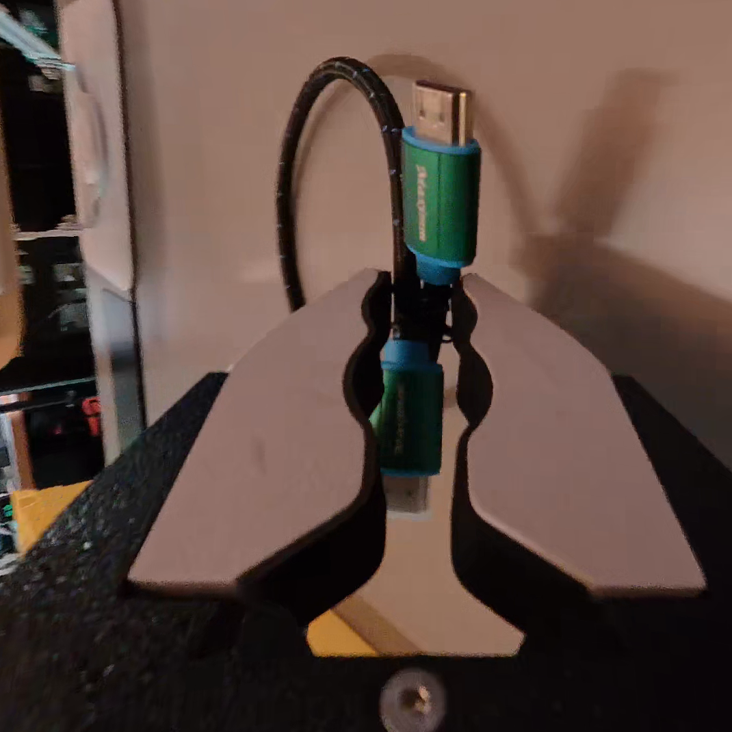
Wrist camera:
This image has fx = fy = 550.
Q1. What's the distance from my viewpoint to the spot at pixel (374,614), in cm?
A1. 25.2cm, roughly.

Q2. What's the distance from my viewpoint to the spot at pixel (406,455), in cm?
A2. 13.1cm, roughly.

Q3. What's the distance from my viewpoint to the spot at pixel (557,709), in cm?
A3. 5.0cm, roughly.

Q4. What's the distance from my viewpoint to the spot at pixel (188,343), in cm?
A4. 39.0cm, roughly.

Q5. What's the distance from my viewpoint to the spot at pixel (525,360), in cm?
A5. 9.4cm, roughly.

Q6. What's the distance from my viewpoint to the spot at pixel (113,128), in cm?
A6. 43.3cm, roughly.

